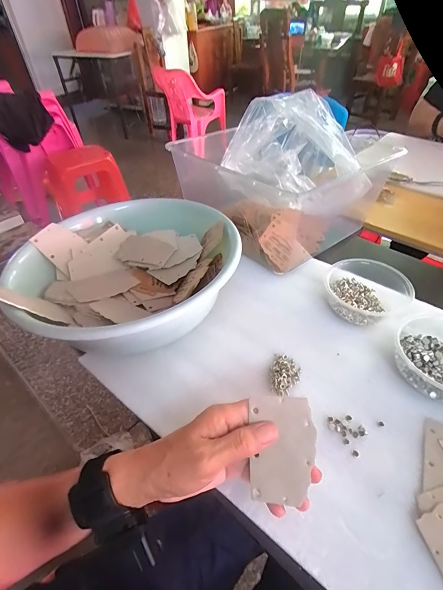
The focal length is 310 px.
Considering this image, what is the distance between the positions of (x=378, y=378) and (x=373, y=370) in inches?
0.43

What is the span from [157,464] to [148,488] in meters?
0.02

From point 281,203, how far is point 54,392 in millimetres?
1136

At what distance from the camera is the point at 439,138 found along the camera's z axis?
3.408 ft

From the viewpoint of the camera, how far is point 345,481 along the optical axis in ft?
0.96

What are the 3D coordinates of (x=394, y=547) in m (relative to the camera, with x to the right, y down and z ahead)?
(0.142, 0.208, 0.257)

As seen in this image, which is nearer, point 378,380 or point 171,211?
point 378,380

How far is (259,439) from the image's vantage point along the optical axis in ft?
0.84

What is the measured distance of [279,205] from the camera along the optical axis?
1.874 ft

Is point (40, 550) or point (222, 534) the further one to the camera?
point (222, 534)

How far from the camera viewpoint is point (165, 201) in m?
0.53

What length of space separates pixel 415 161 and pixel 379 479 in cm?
100.7

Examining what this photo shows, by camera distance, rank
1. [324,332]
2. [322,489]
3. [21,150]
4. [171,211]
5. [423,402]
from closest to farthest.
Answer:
[322,489], [423,402], [324,332], [171,211], [21,150]

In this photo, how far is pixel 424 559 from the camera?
0.25 m

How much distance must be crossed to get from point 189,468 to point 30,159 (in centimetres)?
241.0

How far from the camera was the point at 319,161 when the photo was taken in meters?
0.65

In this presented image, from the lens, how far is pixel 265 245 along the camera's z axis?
501 mm

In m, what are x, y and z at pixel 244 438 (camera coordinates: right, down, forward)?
(0.018, 0.117, 0.255)

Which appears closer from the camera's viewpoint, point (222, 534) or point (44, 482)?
point (44, 482)

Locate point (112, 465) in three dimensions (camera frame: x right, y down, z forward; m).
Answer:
(-0.095, 0.148, 0.273)

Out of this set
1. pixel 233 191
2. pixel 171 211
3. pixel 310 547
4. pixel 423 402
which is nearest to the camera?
pixel 310 547

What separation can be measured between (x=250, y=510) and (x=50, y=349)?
1.32 metres

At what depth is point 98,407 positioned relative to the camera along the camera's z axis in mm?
1177
